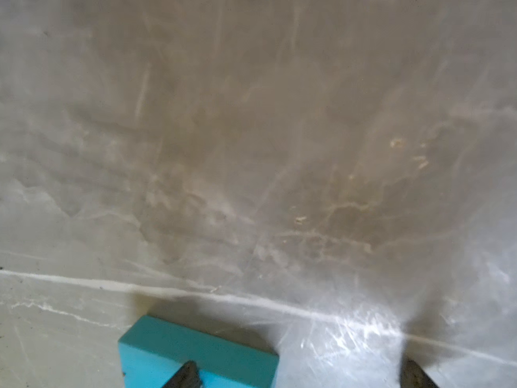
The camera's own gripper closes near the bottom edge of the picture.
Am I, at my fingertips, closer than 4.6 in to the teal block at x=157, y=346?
yep
